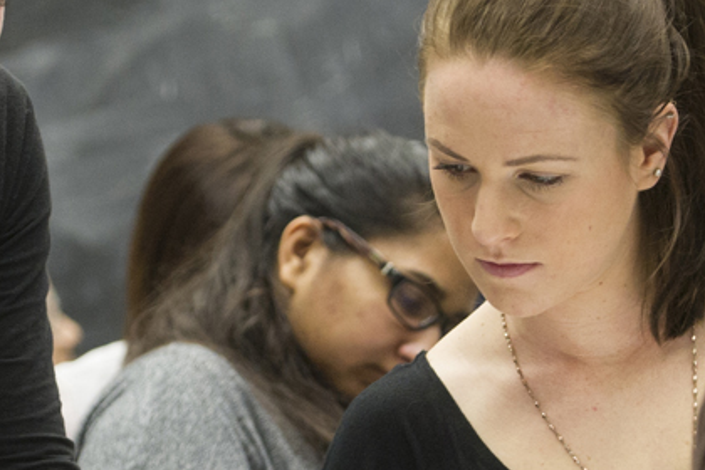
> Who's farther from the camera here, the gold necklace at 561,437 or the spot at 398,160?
spot at 398,160
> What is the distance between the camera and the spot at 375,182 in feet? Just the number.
6.9
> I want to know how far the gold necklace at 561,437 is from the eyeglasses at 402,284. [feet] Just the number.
1.7
